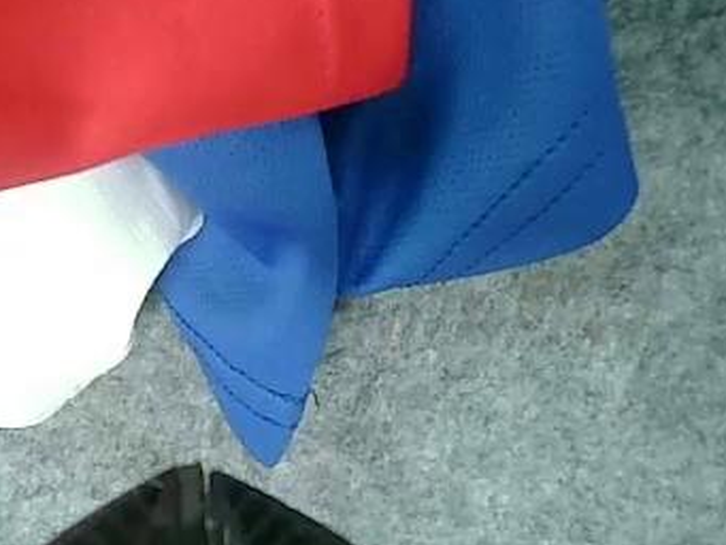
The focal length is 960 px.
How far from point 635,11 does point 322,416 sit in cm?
10.7

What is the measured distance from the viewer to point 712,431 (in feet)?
0.74

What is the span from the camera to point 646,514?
229mm

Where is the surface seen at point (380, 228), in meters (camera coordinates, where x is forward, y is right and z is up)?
(0.179, 0.003, 0.008)

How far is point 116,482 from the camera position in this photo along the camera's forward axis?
22.2 centimetres

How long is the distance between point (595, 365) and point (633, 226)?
0.03m

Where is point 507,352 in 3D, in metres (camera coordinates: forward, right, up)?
(0.218, 0.032, -0.018)

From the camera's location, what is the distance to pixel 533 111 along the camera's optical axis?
0.17 meters

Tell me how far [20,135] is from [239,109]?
3.3 centimetres

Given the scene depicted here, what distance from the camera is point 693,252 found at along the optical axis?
21.4cm

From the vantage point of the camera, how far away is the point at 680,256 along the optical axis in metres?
0.21

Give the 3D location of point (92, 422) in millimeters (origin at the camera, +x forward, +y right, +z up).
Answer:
(218, -63, -35)

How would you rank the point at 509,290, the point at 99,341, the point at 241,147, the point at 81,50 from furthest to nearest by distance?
1. the point at 509,290
2. the point at 99,341
3. the point at 241,147
4. the point at 81,50

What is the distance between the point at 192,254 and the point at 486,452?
0.283 feet

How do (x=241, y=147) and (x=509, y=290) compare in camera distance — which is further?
(x=509, y=290)

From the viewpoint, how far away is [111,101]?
0.13 meters

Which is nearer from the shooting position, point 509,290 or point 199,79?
point 199,79

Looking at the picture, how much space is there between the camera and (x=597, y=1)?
0.16 m

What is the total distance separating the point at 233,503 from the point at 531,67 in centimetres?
8.7

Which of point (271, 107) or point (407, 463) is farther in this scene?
point (407, 463)

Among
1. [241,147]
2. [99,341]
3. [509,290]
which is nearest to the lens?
[241,147]

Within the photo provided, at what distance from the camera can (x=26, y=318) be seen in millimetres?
173

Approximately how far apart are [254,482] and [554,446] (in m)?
0.07
